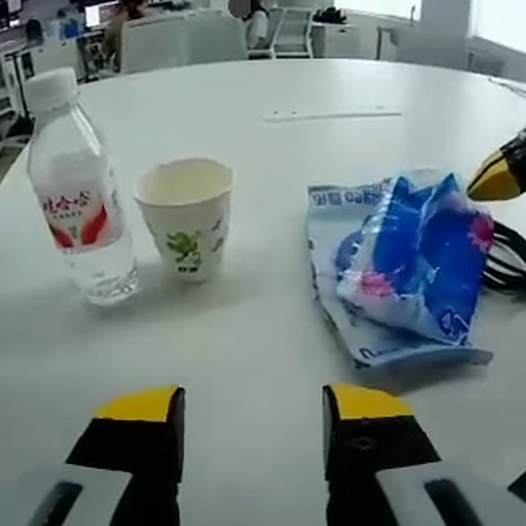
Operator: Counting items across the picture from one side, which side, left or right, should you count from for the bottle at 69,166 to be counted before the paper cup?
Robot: left
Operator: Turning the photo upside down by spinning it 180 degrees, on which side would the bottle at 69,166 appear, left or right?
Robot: right
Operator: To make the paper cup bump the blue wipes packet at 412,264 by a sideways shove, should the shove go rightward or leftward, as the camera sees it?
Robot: rightward
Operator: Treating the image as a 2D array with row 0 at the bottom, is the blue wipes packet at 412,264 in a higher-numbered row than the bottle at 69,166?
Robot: no
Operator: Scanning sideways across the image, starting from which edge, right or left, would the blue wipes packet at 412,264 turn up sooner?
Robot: right
